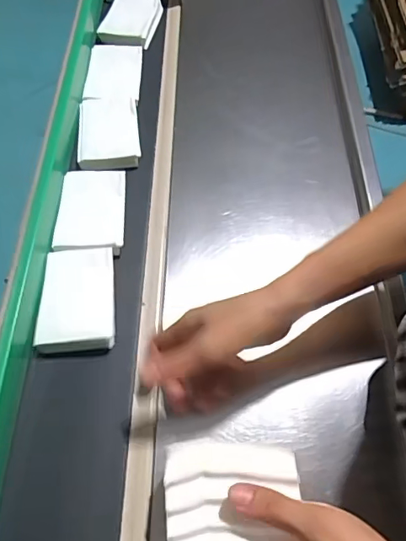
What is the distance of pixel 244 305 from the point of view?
1.264 ft

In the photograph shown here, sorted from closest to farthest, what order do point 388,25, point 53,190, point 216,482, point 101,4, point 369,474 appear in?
point 216,482 → point 369,474 → point 53,190 → point 101,4 → point 388,25

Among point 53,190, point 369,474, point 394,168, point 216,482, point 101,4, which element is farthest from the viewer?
point 394,168

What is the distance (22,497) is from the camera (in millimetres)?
534

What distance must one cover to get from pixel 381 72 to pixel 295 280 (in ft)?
5.13

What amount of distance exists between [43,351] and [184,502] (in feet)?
0.66

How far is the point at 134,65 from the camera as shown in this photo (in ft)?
2.07

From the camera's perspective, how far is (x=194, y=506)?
355mm

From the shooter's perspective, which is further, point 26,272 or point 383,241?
point 26,272

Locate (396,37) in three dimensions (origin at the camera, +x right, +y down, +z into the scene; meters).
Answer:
(0.679, -0.819, 1.614)

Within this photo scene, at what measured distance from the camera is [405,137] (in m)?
1.83

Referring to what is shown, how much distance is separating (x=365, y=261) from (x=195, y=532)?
23.6 cm

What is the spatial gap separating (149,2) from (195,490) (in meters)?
0.68

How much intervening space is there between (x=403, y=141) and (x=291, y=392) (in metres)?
1.67

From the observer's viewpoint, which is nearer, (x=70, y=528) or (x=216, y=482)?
(x=216, y=482)

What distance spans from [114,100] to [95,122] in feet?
0.14

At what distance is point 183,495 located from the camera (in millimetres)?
358

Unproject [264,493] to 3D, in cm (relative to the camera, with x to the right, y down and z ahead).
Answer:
(4.2, 15.2, 33.9)

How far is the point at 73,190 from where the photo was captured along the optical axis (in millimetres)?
553

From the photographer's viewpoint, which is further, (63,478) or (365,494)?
(63,478)

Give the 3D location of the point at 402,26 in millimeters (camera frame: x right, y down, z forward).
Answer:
(690, -845, 1588)

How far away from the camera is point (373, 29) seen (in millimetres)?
1694

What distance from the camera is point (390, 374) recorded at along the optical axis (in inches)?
19.73
